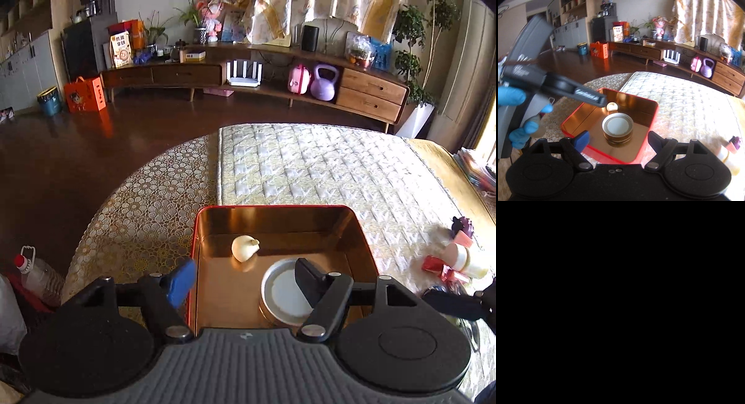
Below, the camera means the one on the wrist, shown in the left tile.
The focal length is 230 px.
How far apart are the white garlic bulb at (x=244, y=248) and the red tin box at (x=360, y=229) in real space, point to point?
Around 13.2 centimeters, point to point.
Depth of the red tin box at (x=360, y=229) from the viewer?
Approximately 23.7 centimeters.
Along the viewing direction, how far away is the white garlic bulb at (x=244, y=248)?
Roughly 25.4 centimeters from the viewpoint.
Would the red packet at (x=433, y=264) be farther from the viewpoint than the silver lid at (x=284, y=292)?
yes
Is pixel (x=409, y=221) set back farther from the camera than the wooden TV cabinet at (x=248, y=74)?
no
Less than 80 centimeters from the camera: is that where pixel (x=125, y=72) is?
no
